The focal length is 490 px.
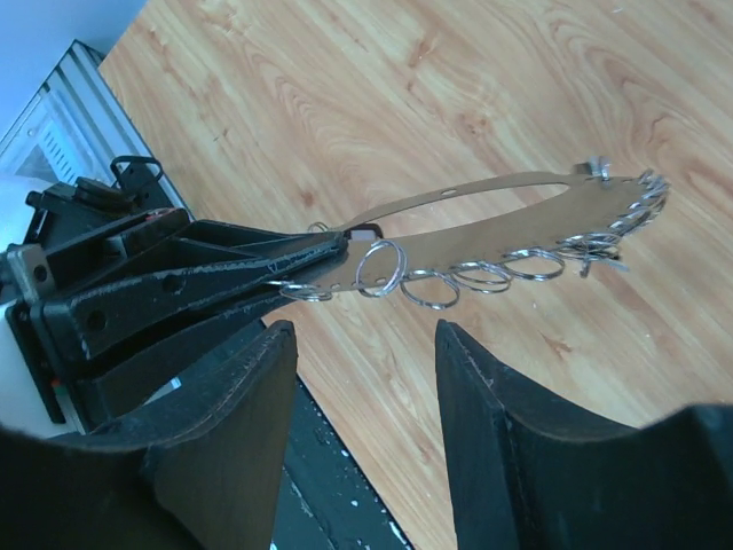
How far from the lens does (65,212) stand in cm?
40.3

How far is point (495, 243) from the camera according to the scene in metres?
0.181

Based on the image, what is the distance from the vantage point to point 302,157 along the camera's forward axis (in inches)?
19.04

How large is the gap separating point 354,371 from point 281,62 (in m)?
0.320

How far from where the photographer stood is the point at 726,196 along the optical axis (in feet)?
1.126

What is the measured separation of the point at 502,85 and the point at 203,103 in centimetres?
32.2

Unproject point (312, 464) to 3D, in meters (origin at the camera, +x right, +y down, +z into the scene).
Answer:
(-0.050, 0.176, 0.456)

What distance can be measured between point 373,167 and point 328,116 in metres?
0.074

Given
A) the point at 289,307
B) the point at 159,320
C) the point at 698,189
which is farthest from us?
the point at 289,307

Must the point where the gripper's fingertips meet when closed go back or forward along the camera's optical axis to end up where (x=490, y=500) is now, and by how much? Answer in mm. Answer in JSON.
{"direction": "back", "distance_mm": 68}

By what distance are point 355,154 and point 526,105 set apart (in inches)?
6.12

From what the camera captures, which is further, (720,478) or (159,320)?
(159,320)

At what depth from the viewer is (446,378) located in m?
0.123

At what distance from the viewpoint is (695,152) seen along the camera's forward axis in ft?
1.155

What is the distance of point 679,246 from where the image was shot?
353mm

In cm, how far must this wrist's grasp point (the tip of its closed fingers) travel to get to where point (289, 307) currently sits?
33.8

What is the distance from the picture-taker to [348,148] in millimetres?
464

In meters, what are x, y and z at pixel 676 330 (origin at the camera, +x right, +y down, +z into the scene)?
(0.223, 0.040, 0.351)

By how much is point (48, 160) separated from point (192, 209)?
0.257m

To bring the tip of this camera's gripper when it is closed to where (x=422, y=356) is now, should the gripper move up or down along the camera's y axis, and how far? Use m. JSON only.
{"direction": "down", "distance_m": 0.053}

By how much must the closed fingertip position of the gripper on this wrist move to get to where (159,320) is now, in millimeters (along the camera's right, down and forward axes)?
(-75, 1, 43)

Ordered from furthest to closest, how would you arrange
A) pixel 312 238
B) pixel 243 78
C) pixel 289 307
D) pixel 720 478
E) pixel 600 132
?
pixel 243 78, pixel 289 307, pixel 600 132, pixel 312 238, pixel 720 478

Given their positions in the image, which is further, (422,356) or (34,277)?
(422,356)

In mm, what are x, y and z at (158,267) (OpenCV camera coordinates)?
(-92, -3, 217)

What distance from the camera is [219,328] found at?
21.1 centimetres

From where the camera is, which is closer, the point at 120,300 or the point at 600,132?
the point at 120,300

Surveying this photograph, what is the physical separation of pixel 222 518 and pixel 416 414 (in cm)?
36.3
